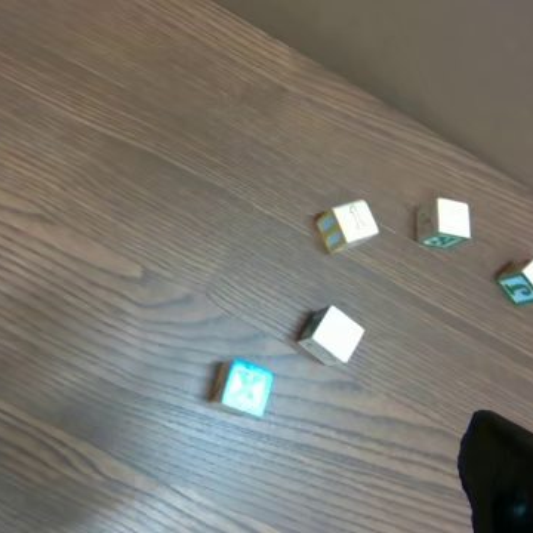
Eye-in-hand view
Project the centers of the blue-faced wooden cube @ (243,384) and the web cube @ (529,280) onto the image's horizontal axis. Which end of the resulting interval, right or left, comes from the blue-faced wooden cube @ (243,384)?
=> left
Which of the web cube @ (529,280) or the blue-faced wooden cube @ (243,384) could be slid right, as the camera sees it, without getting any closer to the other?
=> the web cube
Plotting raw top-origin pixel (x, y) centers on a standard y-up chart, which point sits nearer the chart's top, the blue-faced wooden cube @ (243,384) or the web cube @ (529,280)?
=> the blue-faced wooden cube
